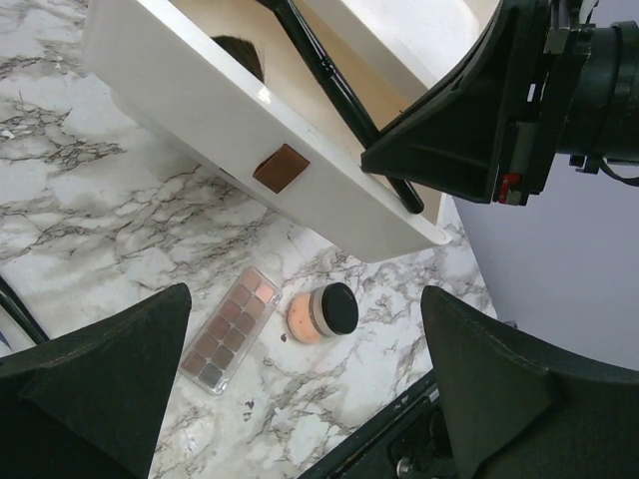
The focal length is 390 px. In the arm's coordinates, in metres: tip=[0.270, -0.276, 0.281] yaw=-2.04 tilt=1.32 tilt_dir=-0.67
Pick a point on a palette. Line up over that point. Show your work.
Palette: pixel (212, 358)
Going straight down, the gripper lands at: (130, 351)
Offset right in the picture ≈ 0.071 m
Offset up in the picture ≈ -0.002 m
Picture right, in the arm's axes = (cos(yaw), sin(yaw)) = (cos(-2.04), sin(-2.04)) = (-0.452, -0.892)
Picture up, in the arm's axes = (-sin(yaw), cos(yaw)) = (0.892, -0.452)
Move = offset right × picture right + offset up × picture up = 0.071 × (-0.452, -0.892) + (-0.002) × (0.892, -0.452) = (-0.034, -0.062) m
New position = tip + move = (0.270, -0.276) + (-0.034, -0.062) = (0.236, -0.338) m
Length of the move = √((-0.034)² + (-0.062)²) = 0.071 m
Already lined up (within 0.02 m)? 0.071 ≥ 0.02, so no
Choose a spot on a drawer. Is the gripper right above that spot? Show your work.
Drawer: pixel (150, 49)
Going straight down, the gripper lands at: (130, 351)
Offset right in the picture ≈ -0.062 m (measured in the arm's xy plane; from this camera angle, the point appears right of the landing spot)
Offset up in the picture ≈ 0.134 m
Picture right, in the arm's axes = (cos(yaw), sin(yaw)) = (cos(-2.04), sin(-2.04)) = (-0.452, -0.892)
Picture up, in the arm's axes = (-sin(yaw), cos(yaw)) = (0.892, -0.452)
Move = offset right × picture right + offset up × picture up = -0.062 × (-0.452, -0.892) + 0.134 × (0.892, -0.452) = (0.148, -0.005) m
New position = tip + move = (0.270, -0.276) + (0.148, -0.005) = (0.418, -0.281) m
Length of the move = √(0.148² + (-0.005)²) = 0.148 m
Lined up (within 0.02 m)? 0.148 ≥ 0.02, so no
